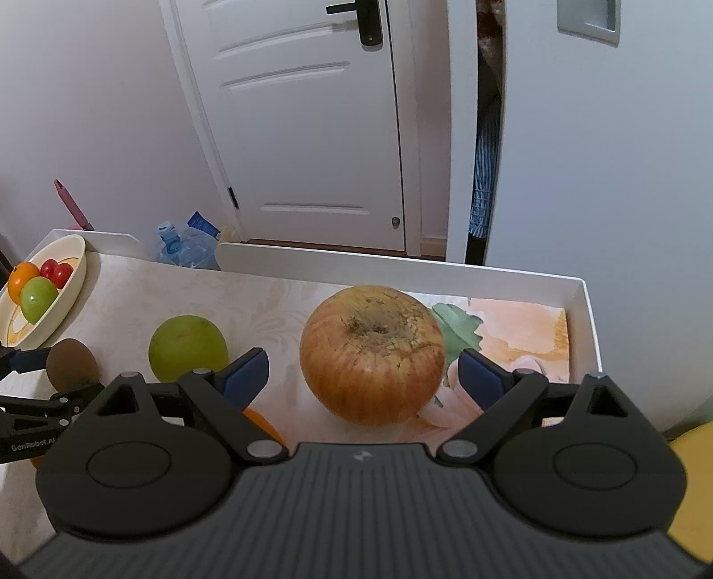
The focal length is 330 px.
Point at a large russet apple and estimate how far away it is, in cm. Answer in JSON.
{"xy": [372, 358], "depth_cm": 13.4}
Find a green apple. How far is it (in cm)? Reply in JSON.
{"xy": [184, 344], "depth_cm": 16.9}
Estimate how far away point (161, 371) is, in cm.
16.6
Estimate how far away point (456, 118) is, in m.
0.202
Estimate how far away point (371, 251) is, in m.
1.403
